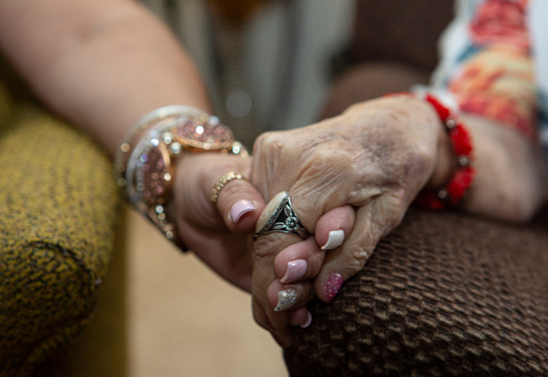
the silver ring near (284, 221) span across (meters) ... 0.018
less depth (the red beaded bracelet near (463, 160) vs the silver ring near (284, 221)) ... silver ring
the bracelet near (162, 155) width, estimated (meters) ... 0.061
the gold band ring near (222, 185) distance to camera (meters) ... 0.293
